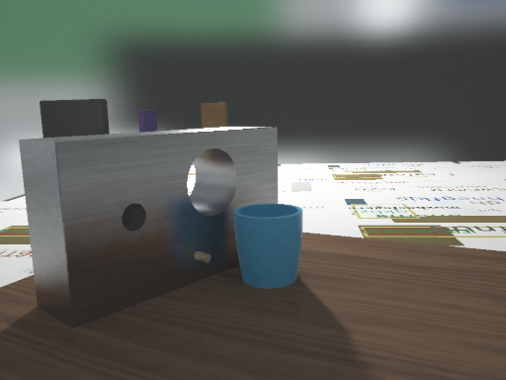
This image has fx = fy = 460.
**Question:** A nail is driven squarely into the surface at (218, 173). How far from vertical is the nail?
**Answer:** approximately 85°

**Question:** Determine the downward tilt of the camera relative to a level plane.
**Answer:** approximately 10°

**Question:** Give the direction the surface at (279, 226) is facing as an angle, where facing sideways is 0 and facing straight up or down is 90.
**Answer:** approximately 1°

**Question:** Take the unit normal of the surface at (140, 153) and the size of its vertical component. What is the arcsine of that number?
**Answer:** approximately 0°

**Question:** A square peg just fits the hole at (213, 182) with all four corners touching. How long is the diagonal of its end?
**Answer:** approximately 5 cm

